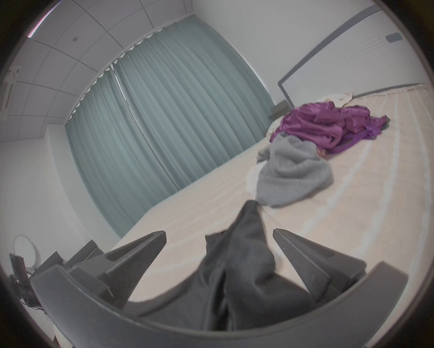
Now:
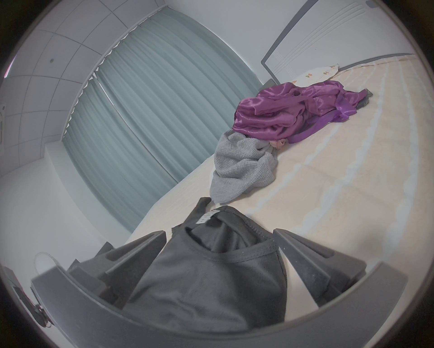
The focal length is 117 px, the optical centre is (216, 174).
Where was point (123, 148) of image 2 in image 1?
[127, 145]
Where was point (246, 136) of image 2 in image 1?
[302, 140]
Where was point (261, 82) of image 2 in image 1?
[274, 102]
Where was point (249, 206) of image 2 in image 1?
[320, 205]
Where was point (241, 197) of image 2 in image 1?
[305, 197]
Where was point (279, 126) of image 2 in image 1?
[330, 136]
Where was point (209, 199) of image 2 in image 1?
[258, 202]
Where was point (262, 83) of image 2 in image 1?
[275, 103]
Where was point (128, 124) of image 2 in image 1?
[136, 122]
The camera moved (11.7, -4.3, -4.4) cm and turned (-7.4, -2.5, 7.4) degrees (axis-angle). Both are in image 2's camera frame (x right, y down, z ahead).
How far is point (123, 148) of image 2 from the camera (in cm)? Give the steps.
Same point in image 1: (127, 145)
Lens distortion: too large to triangulate
Depth by eye ≈ 140.3 cm
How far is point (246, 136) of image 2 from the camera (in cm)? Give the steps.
Same point in image 1: (302, 140)
Lens distortion: too large to triangulate
Depth by eye ≈ 23.7 cm
